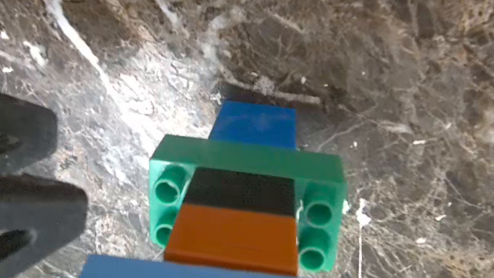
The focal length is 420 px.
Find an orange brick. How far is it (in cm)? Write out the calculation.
Pixel: (219, 237)
Edges: (172, 232), (296, 246)
Span in pixels = √((296 − 172)² + (246 − 232)²) = 125 px
Physical span ≈ 3.1 cm
Distance from the camera = focal length × physical span ÷ span in pixels = 420 × 3.1 ÷ 125 = 10.4 cm
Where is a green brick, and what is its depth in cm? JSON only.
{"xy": [315, 170], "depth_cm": 13.2}
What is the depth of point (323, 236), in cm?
13.4
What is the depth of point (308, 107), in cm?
18.1
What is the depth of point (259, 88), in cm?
18.2
